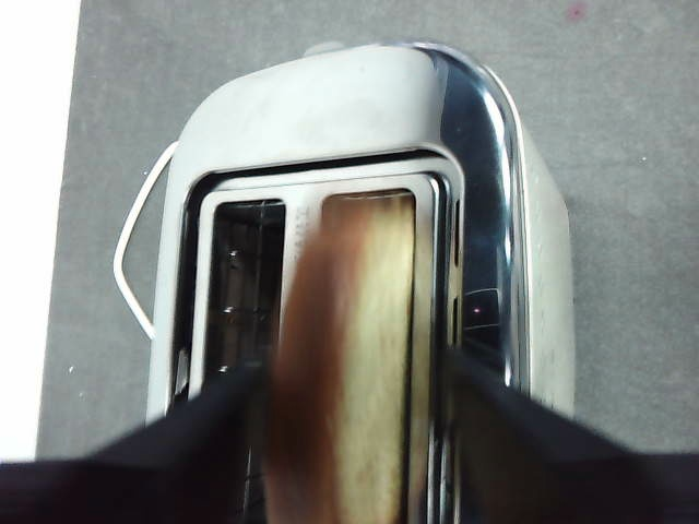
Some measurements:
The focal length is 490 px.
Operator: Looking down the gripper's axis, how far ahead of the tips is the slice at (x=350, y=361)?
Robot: 0.6 centimeters
